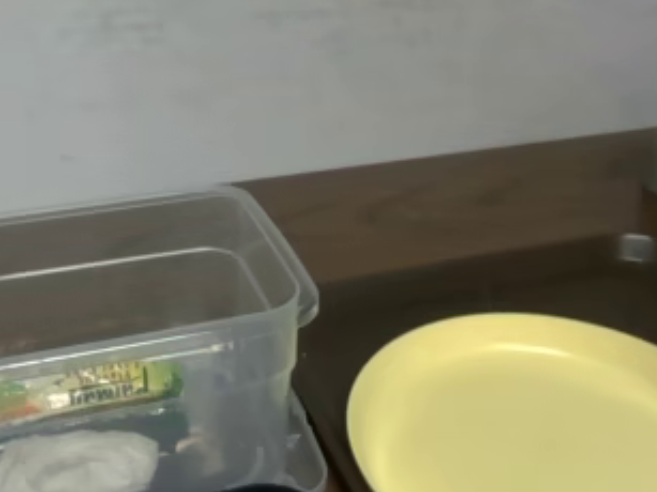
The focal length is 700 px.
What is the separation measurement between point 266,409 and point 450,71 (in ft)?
1.486

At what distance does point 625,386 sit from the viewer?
0.372 m

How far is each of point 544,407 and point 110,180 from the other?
0.395m

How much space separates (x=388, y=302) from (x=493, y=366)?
0.083 metres

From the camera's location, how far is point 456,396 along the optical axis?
364mm

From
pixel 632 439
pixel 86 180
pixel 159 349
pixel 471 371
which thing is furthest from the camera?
pixel 86 180

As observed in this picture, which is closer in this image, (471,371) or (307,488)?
(307,488)

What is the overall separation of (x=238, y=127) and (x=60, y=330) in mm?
300

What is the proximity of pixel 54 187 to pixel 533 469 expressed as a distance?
0.435m

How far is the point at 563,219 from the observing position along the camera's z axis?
569 mm

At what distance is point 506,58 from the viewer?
2.199 feet

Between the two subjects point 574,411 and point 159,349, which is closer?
point 159,349

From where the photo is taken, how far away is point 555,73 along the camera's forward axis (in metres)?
0.696

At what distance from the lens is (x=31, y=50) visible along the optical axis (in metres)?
0.520

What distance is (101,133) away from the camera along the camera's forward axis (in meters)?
0.565

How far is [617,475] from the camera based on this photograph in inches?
12.65

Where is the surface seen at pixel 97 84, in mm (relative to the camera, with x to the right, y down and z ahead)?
(-186, -129, 548)

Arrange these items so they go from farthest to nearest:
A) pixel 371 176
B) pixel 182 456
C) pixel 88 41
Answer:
pixel 371 176 > pixel 88 41 > pixel 182 456

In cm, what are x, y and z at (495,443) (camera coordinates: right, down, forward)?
(7.8, 9.4, 33.5)

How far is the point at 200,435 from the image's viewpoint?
276 millimetres

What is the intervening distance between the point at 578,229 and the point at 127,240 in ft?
1.167

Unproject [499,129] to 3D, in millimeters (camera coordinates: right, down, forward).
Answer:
(159, -109, 699)

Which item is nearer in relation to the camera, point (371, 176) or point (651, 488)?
point (651, 488)
